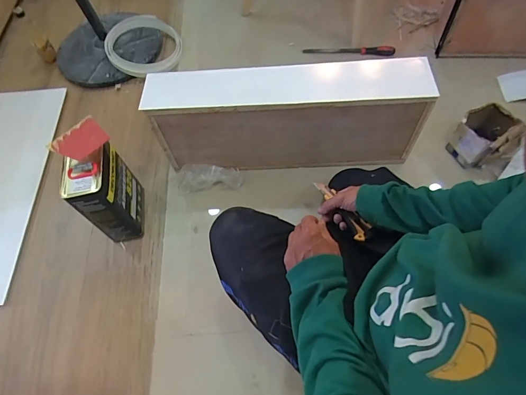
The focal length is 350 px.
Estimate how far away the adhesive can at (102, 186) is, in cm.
83.1
